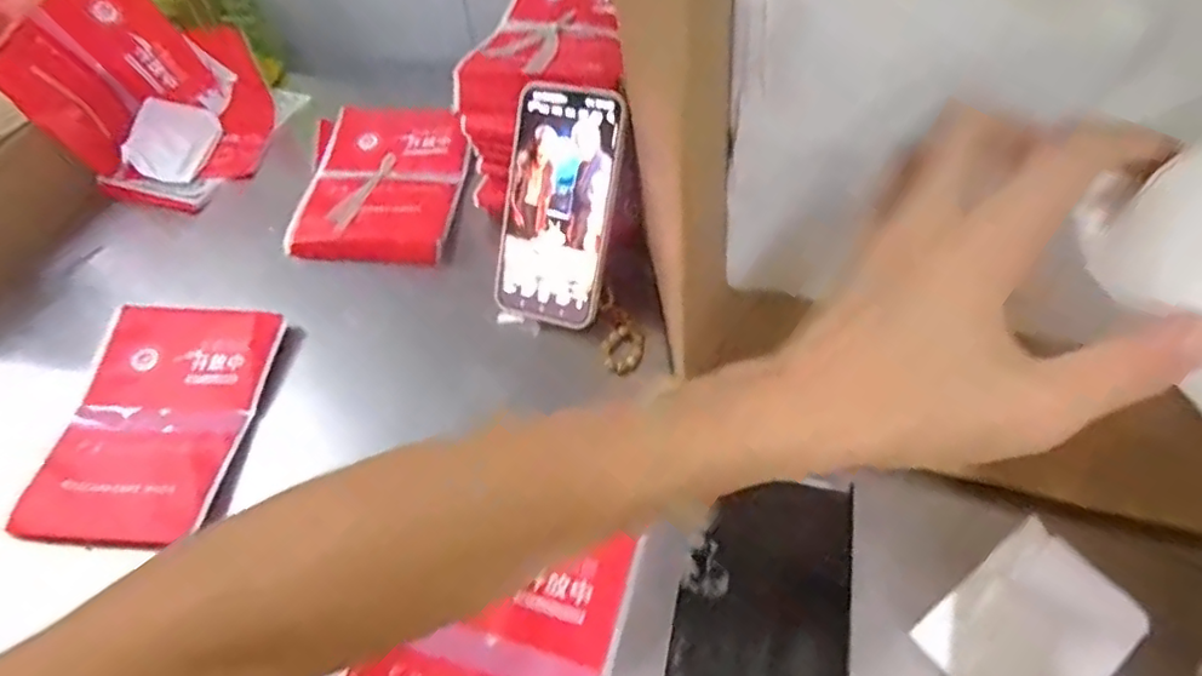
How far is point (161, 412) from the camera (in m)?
0.426
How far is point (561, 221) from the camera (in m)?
0.447
